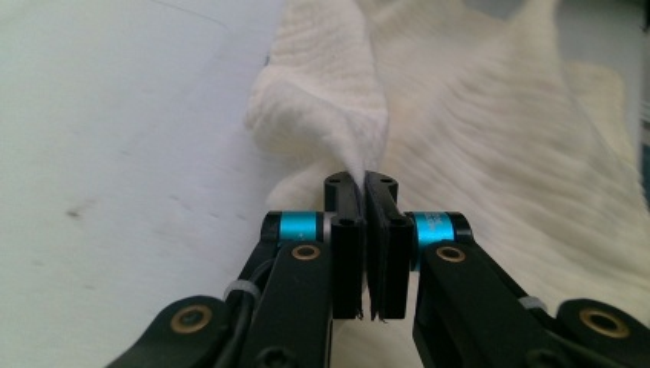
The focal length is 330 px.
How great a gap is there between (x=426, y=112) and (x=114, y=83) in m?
0.21

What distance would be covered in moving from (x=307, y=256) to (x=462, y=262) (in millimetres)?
32

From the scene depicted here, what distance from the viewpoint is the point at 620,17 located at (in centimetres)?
25.0

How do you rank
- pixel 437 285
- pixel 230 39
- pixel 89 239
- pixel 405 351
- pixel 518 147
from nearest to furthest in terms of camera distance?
pixel 437 285, pixel 405 351, pixel 89 239, pixel 518 147, pixel 230 39

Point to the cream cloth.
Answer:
(361,164)

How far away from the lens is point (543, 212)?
0.17 meters

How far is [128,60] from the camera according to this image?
235 millimetres

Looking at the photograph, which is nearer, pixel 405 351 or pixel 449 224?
pixel 449 224

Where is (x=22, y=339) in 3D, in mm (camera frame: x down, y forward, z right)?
(68, 144, -131)

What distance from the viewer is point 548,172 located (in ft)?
0.60

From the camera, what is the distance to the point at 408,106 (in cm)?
20.7

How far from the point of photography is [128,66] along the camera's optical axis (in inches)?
9.12

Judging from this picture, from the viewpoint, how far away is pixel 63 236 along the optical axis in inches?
6.60

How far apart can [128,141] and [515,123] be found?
0.23 m

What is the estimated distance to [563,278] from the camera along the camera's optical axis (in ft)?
0.51

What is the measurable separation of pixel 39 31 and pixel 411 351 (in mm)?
337

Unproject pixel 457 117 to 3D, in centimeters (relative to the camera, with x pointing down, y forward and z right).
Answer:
(-4.0, 19.9, 7.9)

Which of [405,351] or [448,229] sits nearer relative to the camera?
[448,229]
